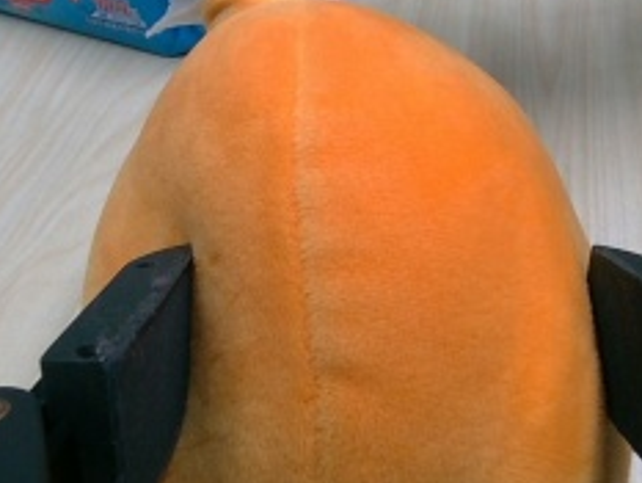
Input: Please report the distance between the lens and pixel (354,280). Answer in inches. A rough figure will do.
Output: Roughly 3 in.
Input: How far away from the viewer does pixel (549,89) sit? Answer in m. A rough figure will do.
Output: Roughly 0.27 m.
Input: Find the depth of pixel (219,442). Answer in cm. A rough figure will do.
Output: Roughly 8 cm.
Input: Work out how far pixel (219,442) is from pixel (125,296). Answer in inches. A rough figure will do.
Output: Roughly 1 in.
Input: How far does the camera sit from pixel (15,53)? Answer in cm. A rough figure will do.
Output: Roughly 31 cm.
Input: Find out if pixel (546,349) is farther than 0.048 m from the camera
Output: Yes.
